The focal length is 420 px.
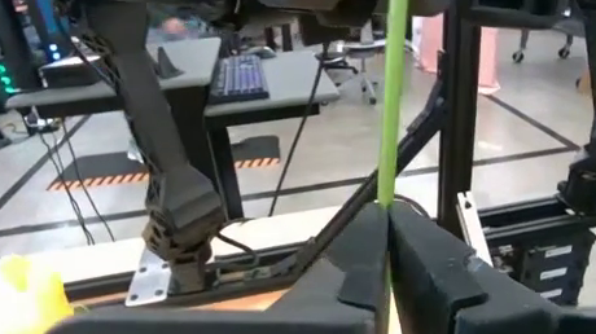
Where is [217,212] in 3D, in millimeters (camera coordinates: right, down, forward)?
(-99, 57, 544)

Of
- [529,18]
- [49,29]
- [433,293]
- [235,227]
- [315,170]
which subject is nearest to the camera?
[433,293]

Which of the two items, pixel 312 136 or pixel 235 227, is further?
pixel 312 136

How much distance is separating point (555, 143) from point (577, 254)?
8.153 feet

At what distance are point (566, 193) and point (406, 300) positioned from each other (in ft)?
2.237

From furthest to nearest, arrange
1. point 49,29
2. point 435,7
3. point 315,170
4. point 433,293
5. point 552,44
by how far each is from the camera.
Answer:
point 552,44, point 315,170, point 49,29, point 435,7, point 433,293

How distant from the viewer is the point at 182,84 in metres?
1.064

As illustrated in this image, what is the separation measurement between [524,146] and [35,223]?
3.011 metres

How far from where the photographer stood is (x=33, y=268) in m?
0.143

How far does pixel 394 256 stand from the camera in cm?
9.5

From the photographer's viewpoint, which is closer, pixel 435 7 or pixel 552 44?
pixel 435 7

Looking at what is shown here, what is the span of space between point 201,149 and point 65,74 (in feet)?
1.201

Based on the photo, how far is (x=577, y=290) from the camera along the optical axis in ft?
2.086

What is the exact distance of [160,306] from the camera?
1.843ft

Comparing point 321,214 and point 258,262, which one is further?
point 321,214

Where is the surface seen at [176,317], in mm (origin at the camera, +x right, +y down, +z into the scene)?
(-10, 13, 37)

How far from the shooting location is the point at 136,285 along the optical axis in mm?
587

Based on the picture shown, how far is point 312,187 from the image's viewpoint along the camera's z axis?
8.266ft

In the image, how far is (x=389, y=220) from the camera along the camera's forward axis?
9.5 cm

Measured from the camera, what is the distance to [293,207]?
92.11 inches

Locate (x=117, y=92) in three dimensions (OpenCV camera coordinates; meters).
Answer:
(-0.197, -0.083, 0.485)

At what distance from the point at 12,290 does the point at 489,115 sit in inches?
139.55
